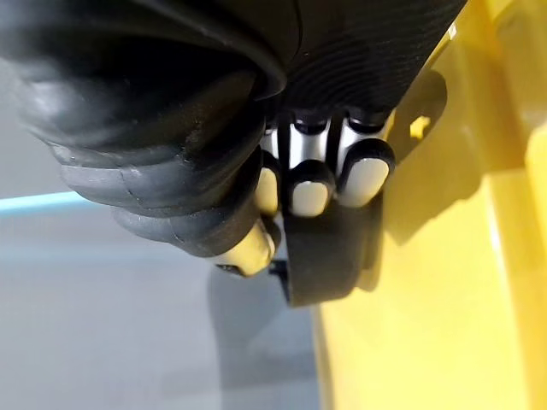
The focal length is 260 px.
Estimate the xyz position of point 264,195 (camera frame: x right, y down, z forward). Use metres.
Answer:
(-0.001, -0.009, 0.115)

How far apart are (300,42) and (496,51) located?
0.456ft

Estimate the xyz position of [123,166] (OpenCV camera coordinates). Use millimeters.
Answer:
(-35, -12, 63)

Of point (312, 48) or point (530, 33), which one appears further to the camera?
point (530, 33)

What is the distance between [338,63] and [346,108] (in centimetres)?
2.0

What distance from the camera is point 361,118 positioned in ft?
0.332

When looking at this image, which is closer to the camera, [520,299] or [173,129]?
[173,129]

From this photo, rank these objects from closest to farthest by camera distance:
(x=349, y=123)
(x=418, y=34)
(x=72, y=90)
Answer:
(x=72, y=90) → (x=418, y=34) → (x=349, y=123)

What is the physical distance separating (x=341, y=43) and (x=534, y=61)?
11.9cm

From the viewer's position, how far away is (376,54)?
7.9cm

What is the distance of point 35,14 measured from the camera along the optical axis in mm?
38

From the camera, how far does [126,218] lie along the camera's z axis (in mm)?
84

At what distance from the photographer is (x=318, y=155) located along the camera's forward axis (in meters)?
0.116

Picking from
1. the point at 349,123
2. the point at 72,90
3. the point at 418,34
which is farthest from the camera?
the point at 349,123

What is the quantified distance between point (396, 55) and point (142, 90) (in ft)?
0.246

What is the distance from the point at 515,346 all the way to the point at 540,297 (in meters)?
0.029

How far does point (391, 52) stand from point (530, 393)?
18.3 centimetres

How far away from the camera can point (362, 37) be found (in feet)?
0.240

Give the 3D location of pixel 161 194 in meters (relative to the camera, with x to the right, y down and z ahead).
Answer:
(-0.027, -0.005, 0.067)

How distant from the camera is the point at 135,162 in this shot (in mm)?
63

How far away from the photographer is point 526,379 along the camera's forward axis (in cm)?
13.2

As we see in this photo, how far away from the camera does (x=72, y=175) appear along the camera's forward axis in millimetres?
68

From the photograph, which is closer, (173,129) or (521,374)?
(173,129)
